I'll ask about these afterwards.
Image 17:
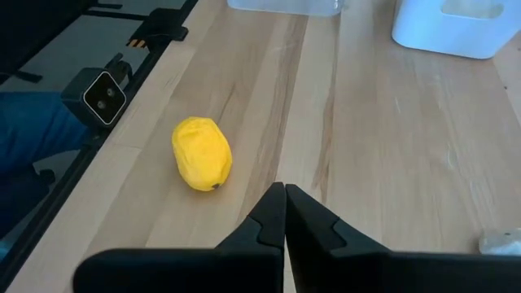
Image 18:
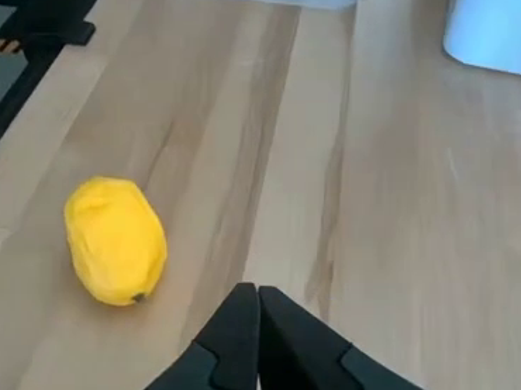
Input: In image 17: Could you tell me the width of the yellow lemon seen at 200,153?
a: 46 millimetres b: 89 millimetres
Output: a: 46 millimetres
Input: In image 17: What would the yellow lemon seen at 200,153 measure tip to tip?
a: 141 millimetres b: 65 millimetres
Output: b: 65 millimetres
